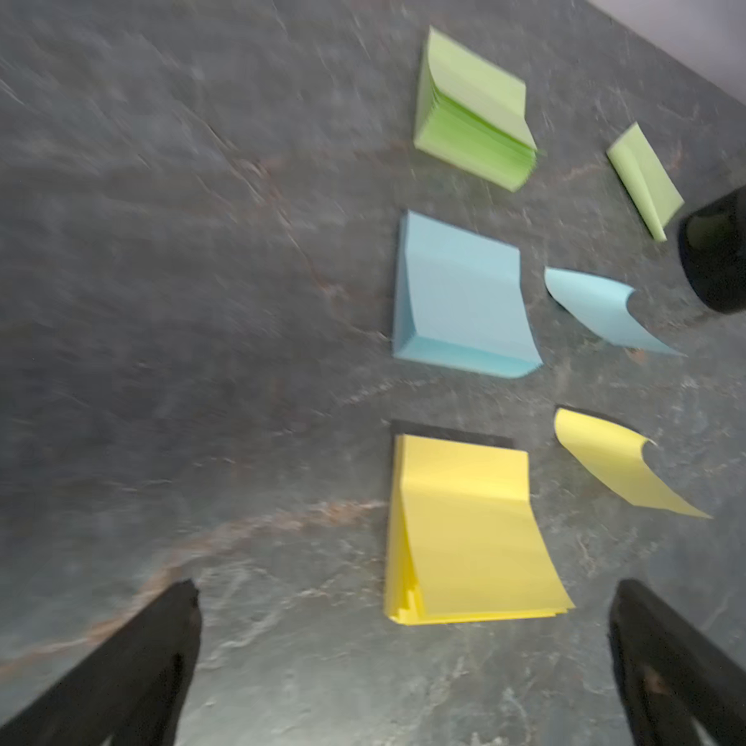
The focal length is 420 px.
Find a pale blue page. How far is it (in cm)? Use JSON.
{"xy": [591, 296], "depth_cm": 28.8}
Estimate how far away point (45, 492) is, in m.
0.156
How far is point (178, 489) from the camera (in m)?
0.173
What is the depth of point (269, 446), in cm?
19.1
